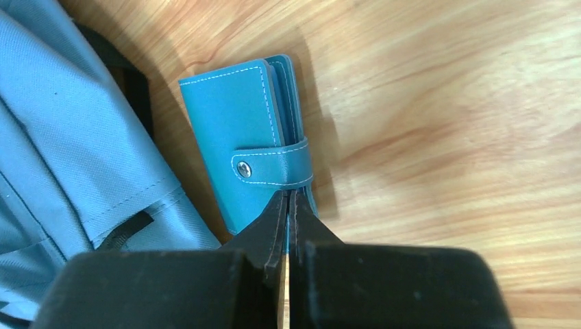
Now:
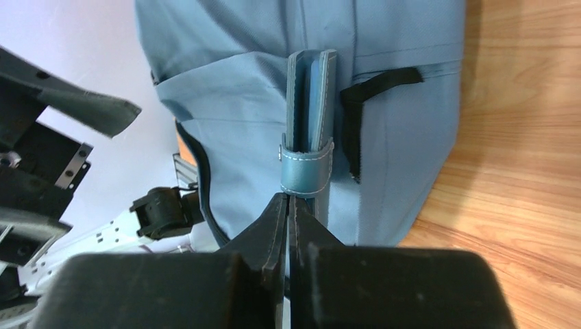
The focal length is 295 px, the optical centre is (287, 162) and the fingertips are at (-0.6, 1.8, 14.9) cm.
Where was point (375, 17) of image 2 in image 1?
[82, 185]
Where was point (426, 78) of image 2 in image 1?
[155, 215]
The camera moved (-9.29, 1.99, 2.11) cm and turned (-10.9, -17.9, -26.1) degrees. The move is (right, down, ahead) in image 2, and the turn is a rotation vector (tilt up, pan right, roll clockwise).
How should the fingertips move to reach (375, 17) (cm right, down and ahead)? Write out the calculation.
Same point in image 1: (82, 185)
Lens distortion: small
Corrected for the turn = (82, 185) rotated by (10.9, 17.9, 26.1) degrees = (212, 68)
Disparity in x = 212 - 375 = -163 px
Pixels from centre = 212 - 287 = -75 px
Depth = (focal length * move right - pixels from centre * move ahead) / disparity = (295 * (-9.29) - (-75) * 2.11) / (-163) = (-2740.55 - (-158.25)) / (-163) = -2582.3 / (-163) = 15.8 cm
Right of the camera = (x - centre x) * depth / focal length = (375 - 287) * 15.8 / 295 = 4.7 cm
Down from the camera = (y - centre y) * depth / focal length = (17 - 162) * 15.8 / 295 = -7.8 cm
Offset = (right, down, depth) - fingertips = (4.7, -7.8, 15.8) - (-0.6, 1.8, 14.9) = (5.3, -9.6, 0.9) cm
If I closed now, would that point be between the fingertips? no
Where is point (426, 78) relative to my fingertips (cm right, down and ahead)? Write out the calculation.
Same point in image 1: (155, 215)
Lens distortion: small
Corrected for the turn = (155, 215) rotated by (10.9, 17.9, 26.1) degrees = (256, 120)
Disparity in x = 256 - 426 = -170 px
Pixels from centre = 256 - 287 = -31 px
Depth = (focal length * move right - pixels from centre * move ahead) / disparity = (295 * (-9.29) - (-31) * 2.11) / (-170) = (-2740.55 - (-65.41)) / (-170) = -2675.14 / (-170) = 15.7 cm
Right of the camera = (x - centre x) * depth / focal length = (426 - 287) * 15.7 / 295 = 7.4 cm
Down from the camera = (y - centre y) * depth / focal length = (78 - 162) * 15.7 / 295 = -4.5 cm
Offset = (right, down, depth) - fingertips = (7.4, -4.5, 15.7) - (-0.6, 1.8, 14.9) = (8.0, -6.3, 0.8) cm
If I closed now, would that point be between the fingertips? no
